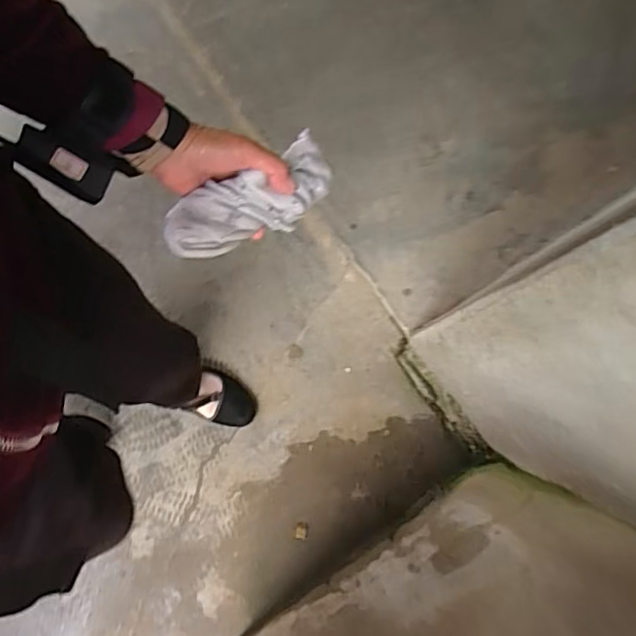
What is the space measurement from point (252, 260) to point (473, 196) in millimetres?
490

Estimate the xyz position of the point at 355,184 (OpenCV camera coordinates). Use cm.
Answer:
(8.0, -29.2, 119.2)

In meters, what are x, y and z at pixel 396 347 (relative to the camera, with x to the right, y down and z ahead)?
(0.153, 0.052, 1.162)

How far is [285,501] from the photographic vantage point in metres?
1.120

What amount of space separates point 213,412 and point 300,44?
0.835m

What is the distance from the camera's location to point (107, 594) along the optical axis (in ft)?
3.521

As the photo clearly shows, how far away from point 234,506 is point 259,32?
98.6 centimetres

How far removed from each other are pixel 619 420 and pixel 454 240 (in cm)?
63.3

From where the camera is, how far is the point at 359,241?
116.6 cm

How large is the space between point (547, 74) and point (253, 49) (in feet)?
2.200

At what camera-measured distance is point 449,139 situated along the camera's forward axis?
123.4cm

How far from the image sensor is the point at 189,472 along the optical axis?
1.109 meters

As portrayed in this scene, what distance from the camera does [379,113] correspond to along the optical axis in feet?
4.038

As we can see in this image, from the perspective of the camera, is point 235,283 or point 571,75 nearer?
point 235,283

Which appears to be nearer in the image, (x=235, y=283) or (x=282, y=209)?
(x=282, y=209)

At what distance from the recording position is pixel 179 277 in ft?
3.734

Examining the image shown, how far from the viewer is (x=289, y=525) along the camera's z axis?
1113 mm

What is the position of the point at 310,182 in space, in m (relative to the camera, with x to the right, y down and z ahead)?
(-0.007, -0.121, 0.478)

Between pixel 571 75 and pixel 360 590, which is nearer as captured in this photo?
pixel 360 590

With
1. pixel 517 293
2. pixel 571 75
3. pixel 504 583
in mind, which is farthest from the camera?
pixel 571 75

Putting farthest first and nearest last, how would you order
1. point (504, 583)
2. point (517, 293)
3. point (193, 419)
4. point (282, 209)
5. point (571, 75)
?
point (571, 75) → point (193, 419) → point (504, 583) → point (517, 293) → point (282, 209)

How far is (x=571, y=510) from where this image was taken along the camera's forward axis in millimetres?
822

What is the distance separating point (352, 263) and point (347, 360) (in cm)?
19.9
